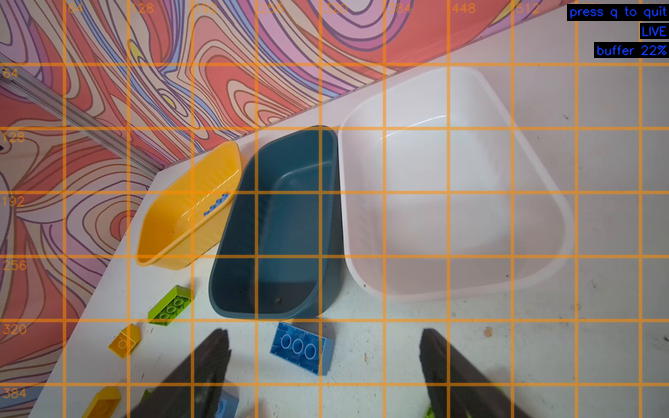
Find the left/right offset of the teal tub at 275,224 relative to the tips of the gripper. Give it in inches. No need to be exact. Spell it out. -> Three inches to the left
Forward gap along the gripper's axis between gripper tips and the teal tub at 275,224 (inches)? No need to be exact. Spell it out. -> Ten inches
